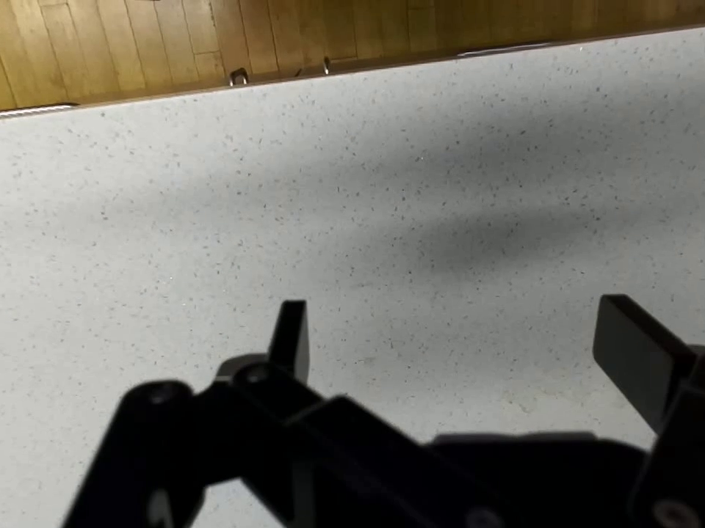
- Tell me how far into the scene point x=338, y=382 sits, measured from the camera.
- 463 millimeters
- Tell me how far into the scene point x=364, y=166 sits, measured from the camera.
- 389 millimeters
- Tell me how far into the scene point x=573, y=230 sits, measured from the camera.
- 417 millimeters
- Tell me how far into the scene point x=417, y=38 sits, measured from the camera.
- 1253 millimeters
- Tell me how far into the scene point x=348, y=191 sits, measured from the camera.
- 396 millimeters
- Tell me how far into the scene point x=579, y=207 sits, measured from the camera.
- 410 millimeters
